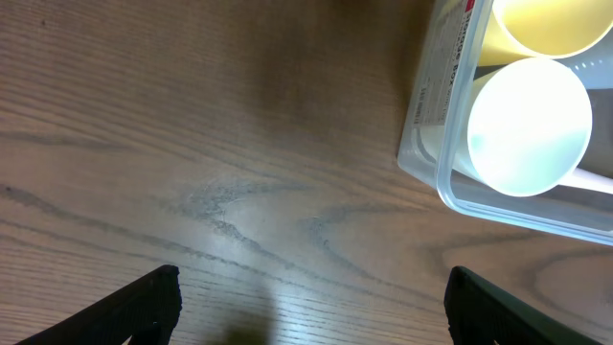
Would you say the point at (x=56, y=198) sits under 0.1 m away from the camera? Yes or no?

No.

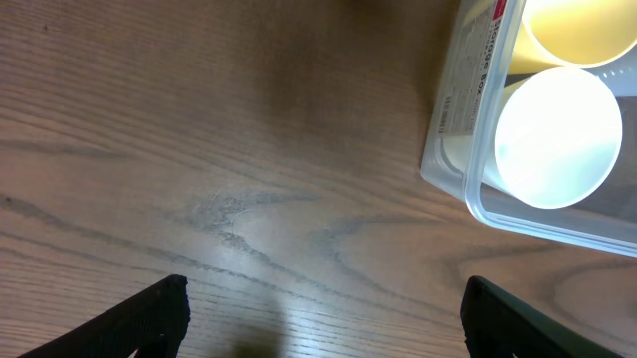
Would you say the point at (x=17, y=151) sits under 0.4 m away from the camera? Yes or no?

Yes.

